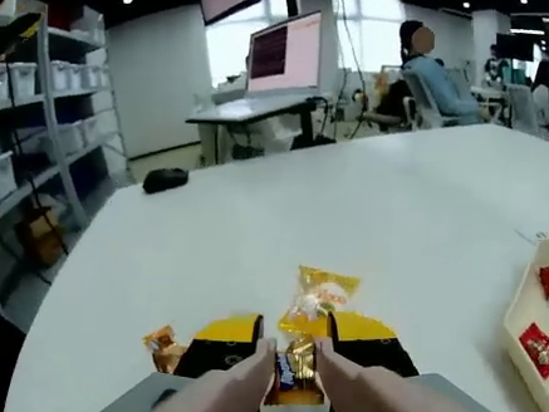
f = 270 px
Does the gap between the lens and the point at 494,155 exceed 80 cm? (Y/N) Answer: N
Is the point at 142,185 set back farther from the camera than the point at 239,330? (Y/N) Answer: Y
In the actual world, the point at 494,155 is how far from the point at 333,77? Answer: 452.4 cm
In this picture, how far from the camera is the point at 481,38? Answer: 346.2 cm
Can you measure the point at 277,256 to the point at 239,330? Answer: 17.5 cm
